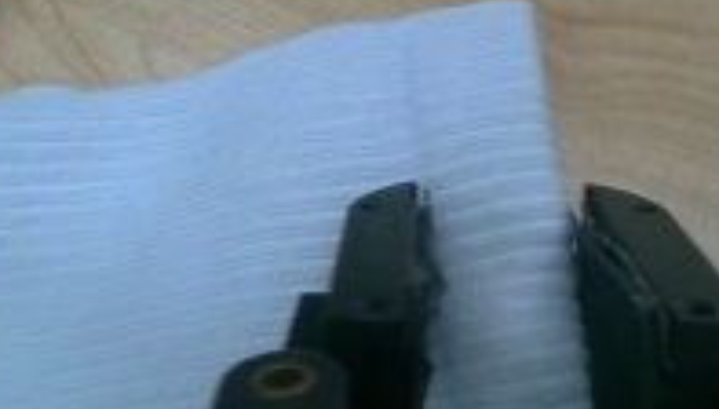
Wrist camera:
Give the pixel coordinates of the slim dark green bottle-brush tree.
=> no slim dark green bottle-brush tree in view
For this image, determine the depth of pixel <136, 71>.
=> 5.6 inches
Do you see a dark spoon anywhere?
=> no
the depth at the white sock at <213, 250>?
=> 4.0 inches
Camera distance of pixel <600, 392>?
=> 3.2 inches
